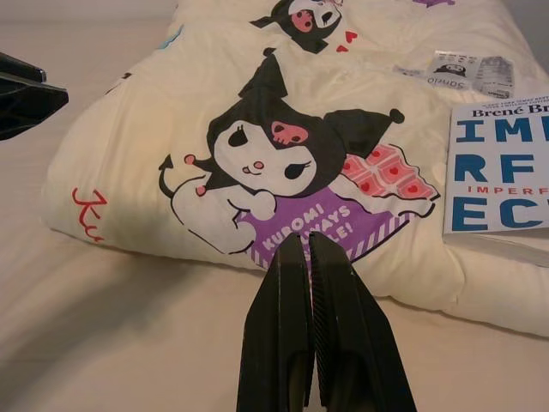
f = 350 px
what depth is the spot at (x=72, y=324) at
0.331 meters
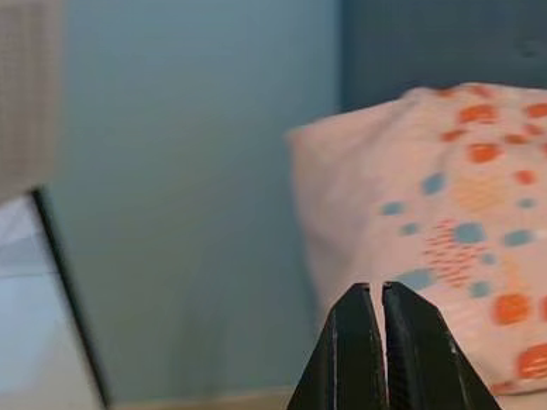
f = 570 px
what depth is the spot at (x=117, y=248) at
0.900 meters
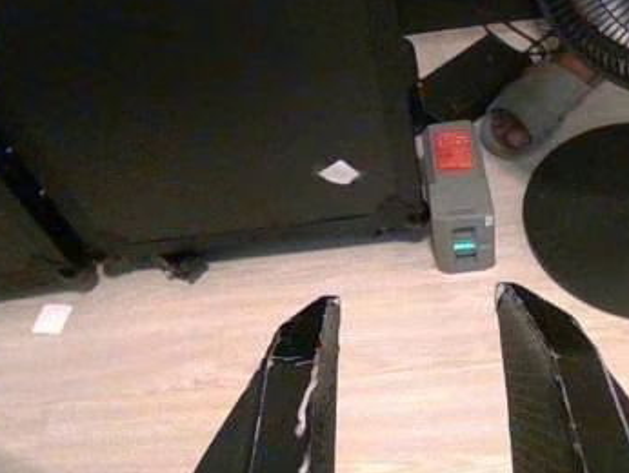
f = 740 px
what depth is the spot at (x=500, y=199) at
1.021 meters
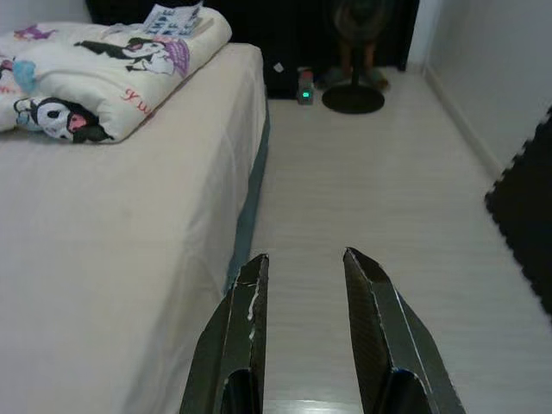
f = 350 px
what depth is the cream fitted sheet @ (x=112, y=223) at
0.602 meters
